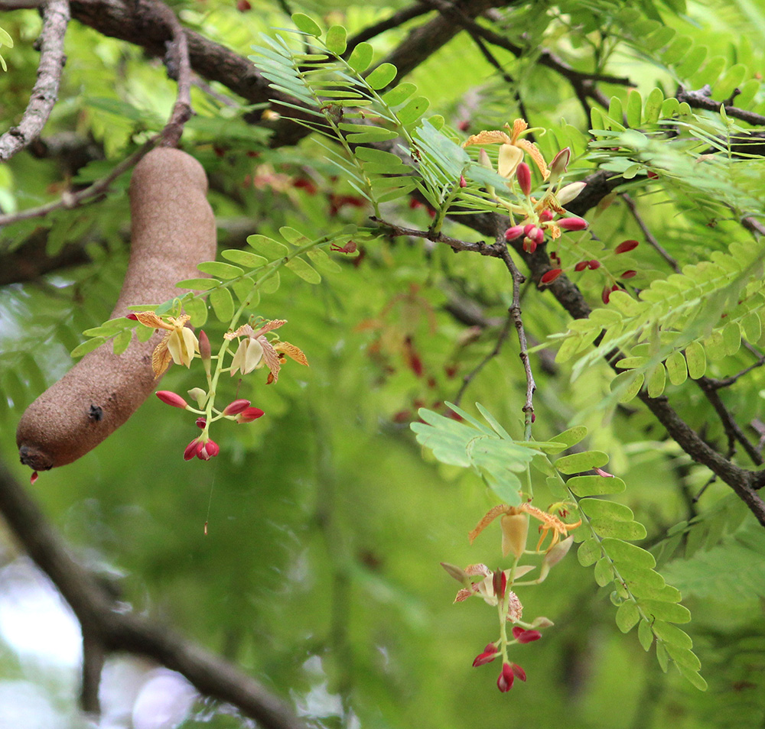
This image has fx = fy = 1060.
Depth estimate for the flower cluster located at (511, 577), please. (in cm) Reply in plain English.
Somewhere near 28.8 centimeters.

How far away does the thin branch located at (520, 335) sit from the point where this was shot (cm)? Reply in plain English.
30.9 centimeters.

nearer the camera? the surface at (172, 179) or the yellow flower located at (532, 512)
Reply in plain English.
The yellow flower located at (532, 512).

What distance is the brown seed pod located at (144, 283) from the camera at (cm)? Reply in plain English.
Its depth is about 32.4 centimeters.

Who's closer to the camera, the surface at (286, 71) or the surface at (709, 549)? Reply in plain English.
The surface at (286, 71) is closest.

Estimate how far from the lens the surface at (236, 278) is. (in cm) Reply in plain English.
Approximately 33.0 centimeters.

